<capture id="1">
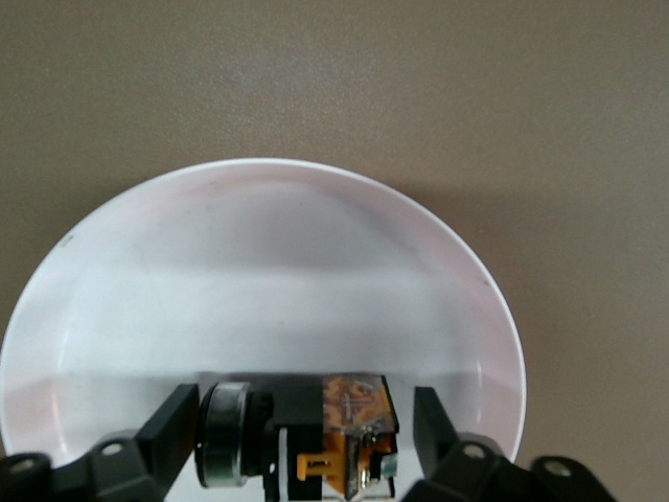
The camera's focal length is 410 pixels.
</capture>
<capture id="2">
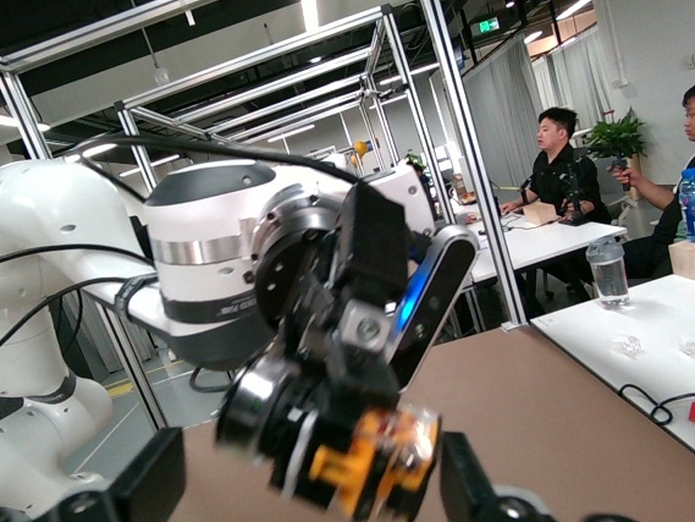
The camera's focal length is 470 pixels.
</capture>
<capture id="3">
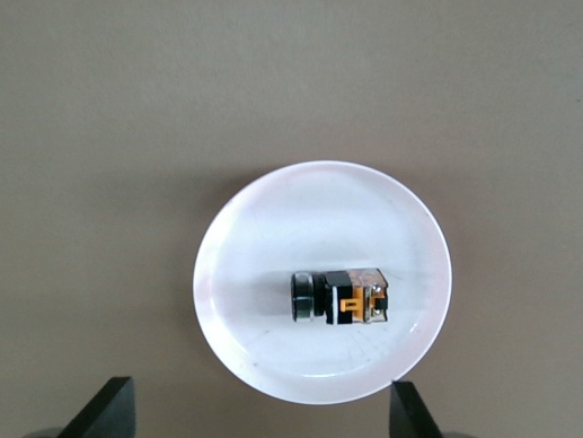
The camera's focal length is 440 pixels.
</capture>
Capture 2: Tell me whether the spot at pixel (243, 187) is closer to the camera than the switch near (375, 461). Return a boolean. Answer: False
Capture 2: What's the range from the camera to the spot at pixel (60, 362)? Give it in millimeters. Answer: 684 mm.
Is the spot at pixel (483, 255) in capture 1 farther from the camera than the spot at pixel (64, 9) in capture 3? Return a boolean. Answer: False
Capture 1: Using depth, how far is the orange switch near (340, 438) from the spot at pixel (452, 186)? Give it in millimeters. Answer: 95 mm.
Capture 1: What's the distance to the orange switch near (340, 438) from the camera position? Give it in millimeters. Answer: 129 mm.
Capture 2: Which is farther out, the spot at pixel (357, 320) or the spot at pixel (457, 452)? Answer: The spot at pixel (357, 320).
